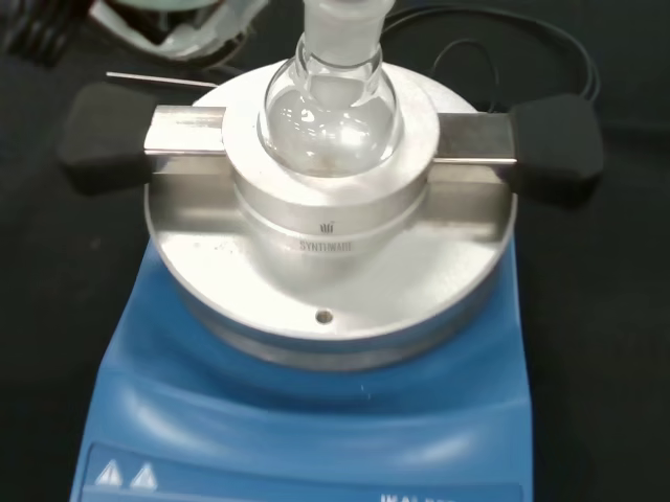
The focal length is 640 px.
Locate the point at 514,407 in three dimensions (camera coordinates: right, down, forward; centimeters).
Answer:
(6.8, 6.0, 24.8)

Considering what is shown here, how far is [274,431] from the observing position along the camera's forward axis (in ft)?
0.798

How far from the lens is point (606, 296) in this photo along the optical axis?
0.327 m

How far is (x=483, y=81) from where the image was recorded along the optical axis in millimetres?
420

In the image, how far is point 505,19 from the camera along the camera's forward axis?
1.496 ft

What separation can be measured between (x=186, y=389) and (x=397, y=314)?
88mm

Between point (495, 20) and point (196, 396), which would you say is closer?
point (196, 396)

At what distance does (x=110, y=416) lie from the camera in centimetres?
24.6

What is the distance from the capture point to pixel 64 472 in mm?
271

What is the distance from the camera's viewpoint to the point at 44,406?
28.7 cm

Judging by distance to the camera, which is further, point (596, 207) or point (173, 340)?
point (596, 207)

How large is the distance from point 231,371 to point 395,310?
0.233 ft

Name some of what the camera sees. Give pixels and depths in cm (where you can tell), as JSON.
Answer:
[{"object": "heater", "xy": [304, 417], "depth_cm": 24.6}, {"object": "clear round flask", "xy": [330, 106]}]

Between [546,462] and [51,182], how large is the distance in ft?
0.961

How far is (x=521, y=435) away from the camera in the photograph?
0.793 ft

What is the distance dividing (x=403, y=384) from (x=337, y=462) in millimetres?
40

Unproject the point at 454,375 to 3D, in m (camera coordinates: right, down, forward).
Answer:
(0.047, 0.050, 0.258)

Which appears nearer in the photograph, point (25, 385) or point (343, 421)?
point (343, 421)
